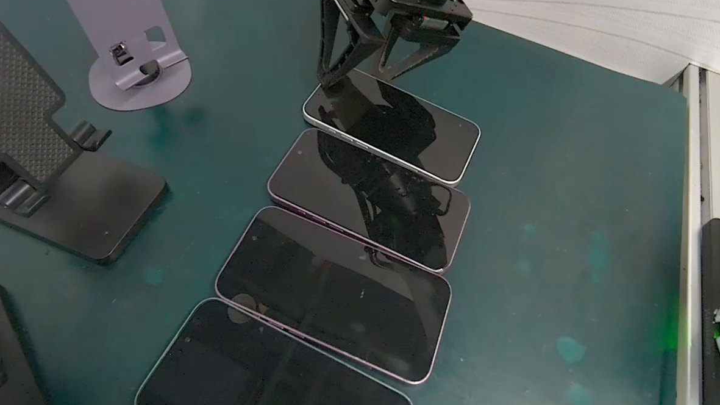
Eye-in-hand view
> Does the grey round-based stand located at [143, 96] need to move down or up in the image so that it reaches the purple-edged phone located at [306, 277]?
down
> I need the grey round-based stand located at [143, 96] at the purple-edged phone. Do I move it left or right in the picture?
right
> Does the width of the purple-edged phone fall short of 100 mm? Write 1 for yes and 0 for no.
1
